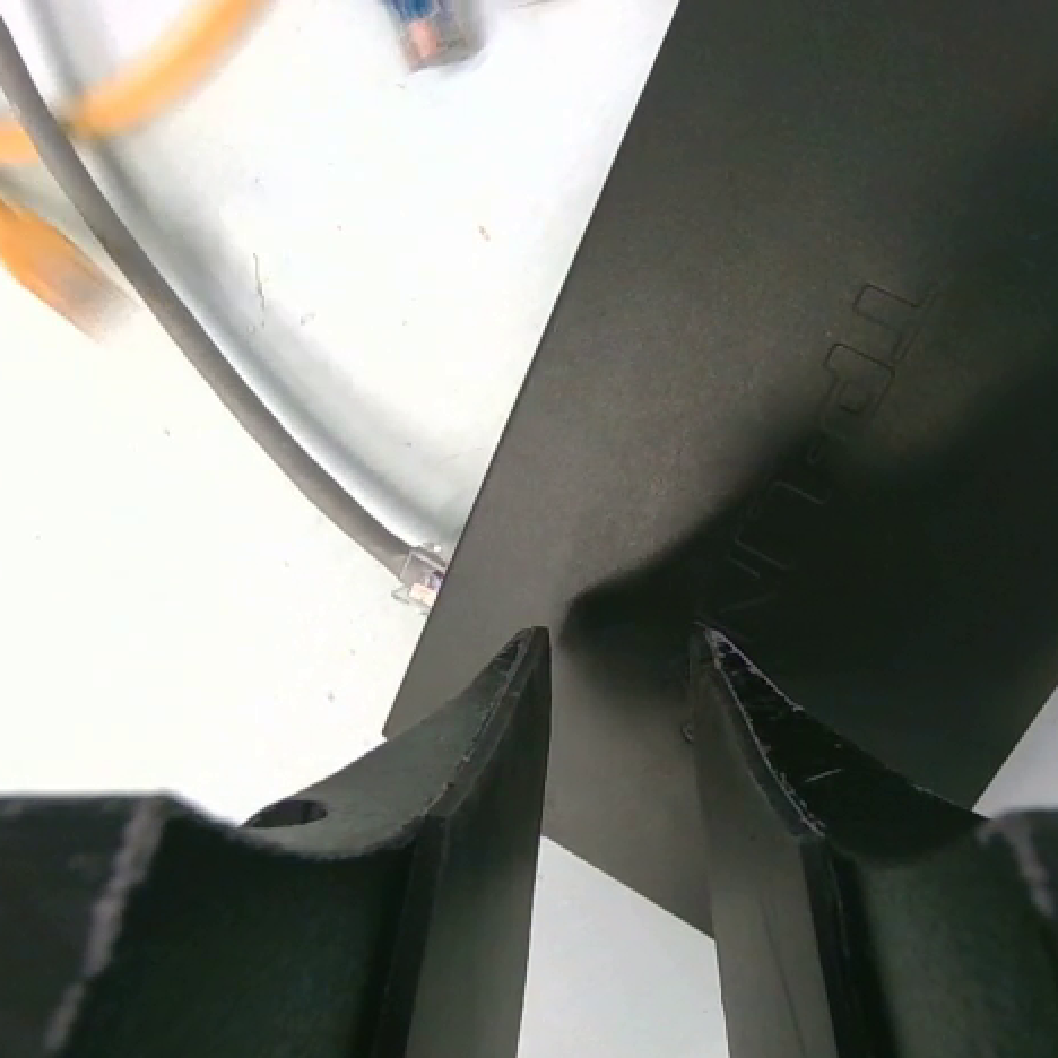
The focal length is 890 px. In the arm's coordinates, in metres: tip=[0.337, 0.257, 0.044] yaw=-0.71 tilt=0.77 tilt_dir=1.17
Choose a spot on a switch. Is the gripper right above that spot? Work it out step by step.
Switch: at (912, 340)
Spot straight below the gripper: (622, 648)
Gap right in the picture ≈ 0.046 m
Gap up in the picture ≈ 0.050 m
Picture right, in the arm's axes = (cos(yaw), sin(yaw)) = (cos(-0.71), sin(-0.71)) = (0.758, -0.652)
Picture up, in the arm's axes = (-sin(yaw), cos(yaw)) = (0.652, 0.758)
Move = gap right * picture right + gap up * picture up = 0.046 * (0.758, -0.652) + 0.050 * (0.652, 0.758) = (0.067, 0.008) m
Goal = tip + move = (0.337, 0.257) + (0.067, 0.008) = (0.404, 0.265) m
Length of the move = sqrt(0.067^2 + 0.008^2) = 0.067 m
Lined up (within 0.02 m)? 0.067 >= 0.02, so no
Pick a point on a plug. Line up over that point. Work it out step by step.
Plug: at (419, 579)
Spot straight below the gripper: (622, 648)
Gap right in the picture ≈ -0.043 m
Gap up in the picture ≈ 0.008 m
Picture right, in the arm's axes = (cos(yaw), sin(yaw)) = (cos(-0.71), sin(-0.71)) = (0.758, -0.652)
Picture up, in the arm's axes = (-sin(yaw), cos(yaw)) = (0.652, 0.758)
Move = gap right * picture right + gap up * picture up = -0.043 * (0.758, -0.652) + 0.008 * (0.652, 0.758) = (-0.027, 0.034) m
Goal = tip + move = (0.337, 0.257) + (-0.027, 0.034) = (0.310, 0.291) m
Length of the move = sqrt((-0.027)^2 + 0.034^2) = 0.043 m
Lined up already (within 0.02 m)? 0.043 >= 0.02, so no
